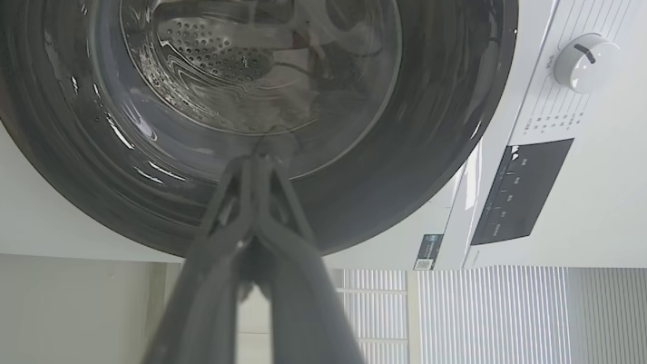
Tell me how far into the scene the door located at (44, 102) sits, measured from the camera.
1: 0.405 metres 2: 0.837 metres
1: 0.405 metres
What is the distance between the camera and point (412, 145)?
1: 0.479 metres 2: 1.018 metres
1: 0.479 metres
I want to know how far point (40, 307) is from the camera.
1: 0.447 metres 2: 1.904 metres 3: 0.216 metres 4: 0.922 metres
4: 0.922 metres
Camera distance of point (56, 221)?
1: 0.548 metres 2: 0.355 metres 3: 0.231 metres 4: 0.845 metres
1: 0.548 metres
